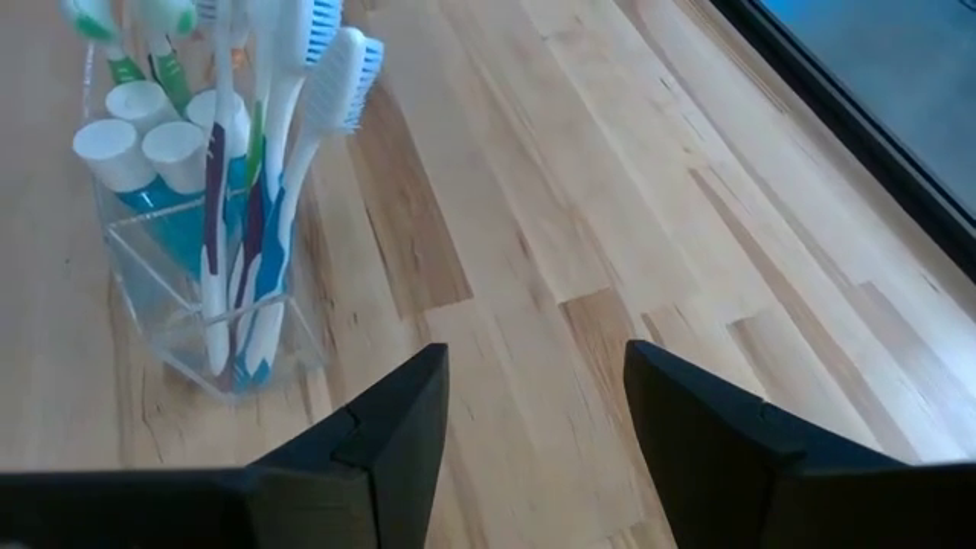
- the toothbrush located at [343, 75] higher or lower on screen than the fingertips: Higher.
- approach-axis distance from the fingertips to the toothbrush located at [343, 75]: 0.045 m.
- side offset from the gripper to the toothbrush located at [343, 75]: 0.052 m left.
